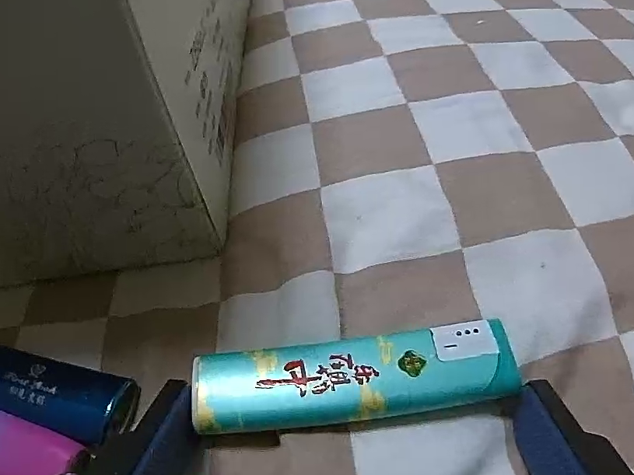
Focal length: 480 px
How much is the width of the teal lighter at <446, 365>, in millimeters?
approx. 19 mm
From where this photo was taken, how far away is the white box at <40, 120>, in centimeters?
approx. 9.9 cm
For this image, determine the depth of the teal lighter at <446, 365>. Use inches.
approx. 4.3 in
